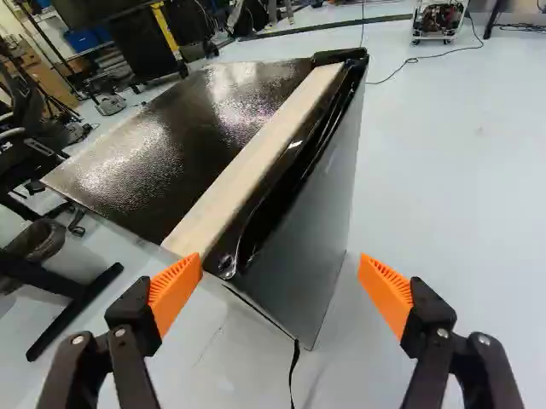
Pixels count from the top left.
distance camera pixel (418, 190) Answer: 1.119 m
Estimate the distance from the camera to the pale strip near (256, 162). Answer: 0.238 m
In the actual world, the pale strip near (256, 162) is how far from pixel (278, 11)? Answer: 6.408 m
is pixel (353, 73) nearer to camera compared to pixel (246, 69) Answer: Yes
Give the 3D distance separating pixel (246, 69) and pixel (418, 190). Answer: 1.085 m
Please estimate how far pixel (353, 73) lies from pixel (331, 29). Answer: 4.268 m
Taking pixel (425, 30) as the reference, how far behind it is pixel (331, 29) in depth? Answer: 1.099 m
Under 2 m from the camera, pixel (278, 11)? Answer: No
